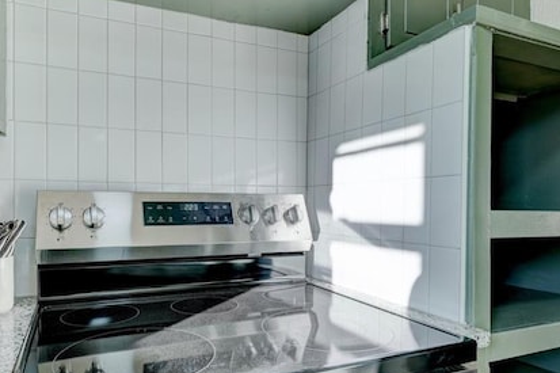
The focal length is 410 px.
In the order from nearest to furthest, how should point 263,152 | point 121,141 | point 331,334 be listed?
point 331,334 < point 121,141 < point 263,152

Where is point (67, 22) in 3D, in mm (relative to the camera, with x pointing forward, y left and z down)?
(1215, 650, -499)

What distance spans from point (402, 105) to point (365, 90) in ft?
0.60

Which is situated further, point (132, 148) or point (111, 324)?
point (132, 148)

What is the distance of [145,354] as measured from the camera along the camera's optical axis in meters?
0.73

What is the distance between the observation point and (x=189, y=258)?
4.05ft

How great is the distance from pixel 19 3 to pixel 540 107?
173 centimetres

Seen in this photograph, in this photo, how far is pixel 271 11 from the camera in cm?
142

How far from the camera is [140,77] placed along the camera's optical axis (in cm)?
132

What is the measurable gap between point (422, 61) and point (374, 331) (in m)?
0.69

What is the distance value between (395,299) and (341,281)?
24cm

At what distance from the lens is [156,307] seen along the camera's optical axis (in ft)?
3.53

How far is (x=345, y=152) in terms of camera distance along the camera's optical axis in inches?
54.7

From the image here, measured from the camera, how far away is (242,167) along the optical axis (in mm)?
1478

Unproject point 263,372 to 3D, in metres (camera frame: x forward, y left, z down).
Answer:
(0.65, 0.03, 0.31)

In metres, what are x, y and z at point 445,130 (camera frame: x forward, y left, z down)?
(1.04, -0.39, -0.13)

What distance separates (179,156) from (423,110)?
2.48 ft

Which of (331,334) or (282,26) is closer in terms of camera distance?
(331,334)

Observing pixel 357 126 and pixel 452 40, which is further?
pixel 357 126

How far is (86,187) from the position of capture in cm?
120

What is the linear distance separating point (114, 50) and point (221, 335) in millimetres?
955

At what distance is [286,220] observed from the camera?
1.37m

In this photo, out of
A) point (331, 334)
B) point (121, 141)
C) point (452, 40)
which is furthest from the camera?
point (121, 141)
